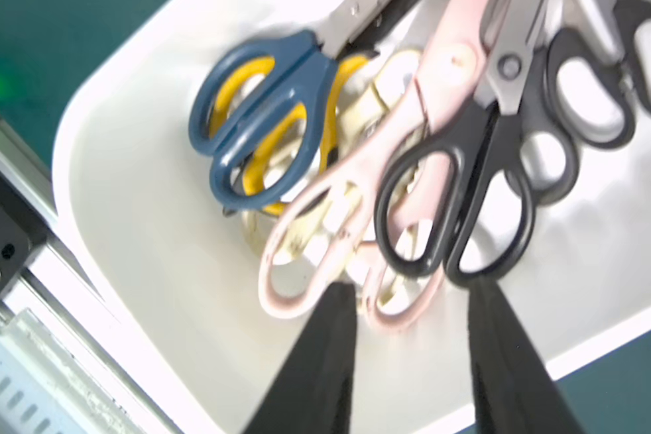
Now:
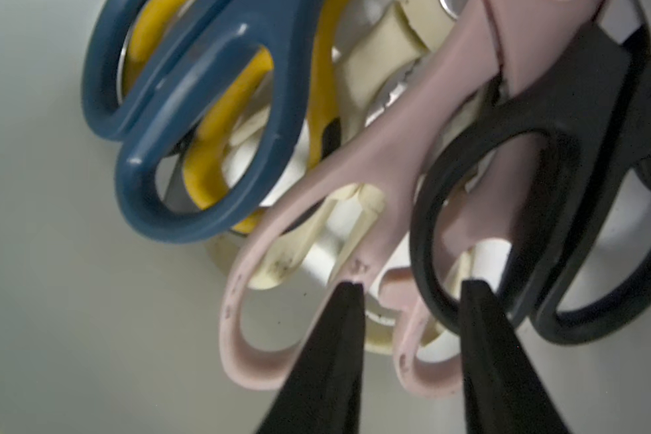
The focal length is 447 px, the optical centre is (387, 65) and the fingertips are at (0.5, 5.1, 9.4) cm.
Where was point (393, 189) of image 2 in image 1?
[366, 186]
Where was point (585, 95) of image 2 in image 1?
[467, 134]
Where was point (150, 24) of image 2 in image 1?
[228, 89]
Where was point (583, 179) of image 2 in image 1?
[466, 180]
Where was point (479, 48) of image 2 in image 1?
[414, 107]
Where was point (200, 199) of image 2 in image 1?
[250, 192]
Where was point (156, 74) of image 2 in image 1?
[239, 117]
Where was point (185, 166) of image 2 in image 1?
[244, 174]
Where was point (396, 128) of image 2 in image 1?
[369, 149]
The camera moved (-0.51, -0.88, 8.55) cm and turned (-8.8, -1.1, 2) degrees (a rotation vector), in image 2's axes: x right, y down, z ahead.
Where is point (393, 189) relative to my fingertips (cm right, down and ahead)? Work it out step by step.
In image 1: (366, 186)
Lens distortion: small, but non-square pixels can throw off triangulation
Depth ~ 9.1 cm
Right of the camera = (x - centre x) * depth / focal length = (393 - 387) * 9.1 / 447 = 0.1 cm
Down from the camera = (y - centre y) * depth / focal length = (189 - 65) * 9.1 / 447 = 2.5 cm
Offset = (right, down, depth) - fingertips = (0.1, 2.5, 9.1) - (0.5, 5.1, 9.4) = (-0.4, -2.6, -0.3) cm
Between the fingers? no
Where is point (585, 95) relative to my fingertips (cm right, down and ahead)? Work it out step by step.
In image 1: (467, 134)
Lens distortion: small
Corrected for the turn = (467, 134) rotated by (8.8, 1.1, -2) degrees = (476, 62)
Parallax in x = 476 - 585 = -109 px
Pixels from centre = 476 - 387 = 89 px
Depth = (focal length * move right - pixels from centre * move ahead) / parallax = (447 * (-0.51) - 89 * 8.55) / (-109) = (-227.97 - 760.95) / (-109) = -988.92 / (-109) = 9.1 cm
Right of the camera = (x - centre x) * depth / focal length = (585 - 387) * 9.1 / 447 = 4.0 cm
Down from the camera = (y - centre y) * depth / focal length = (95 - 65) * 9.1 / 447 = 0.6 cm
Offset = (right, down, depth) - fingertips = (4.0, 0.6, 9.1) - (0.5, 5.1, 9.4) = (3.5, -4.5, -0.3) cm
Between the fingers? no
